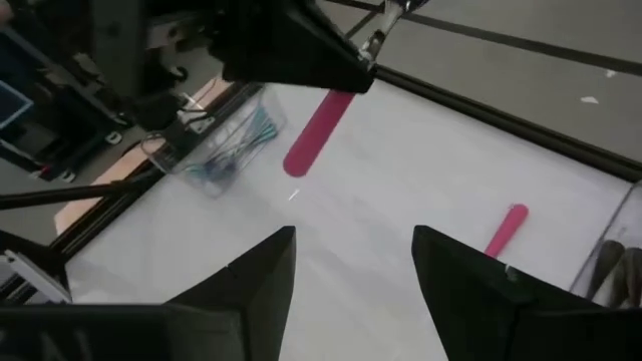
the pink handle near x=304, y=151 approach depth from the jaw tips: 12 cm.
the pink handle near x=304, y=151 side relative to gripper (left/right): Left.
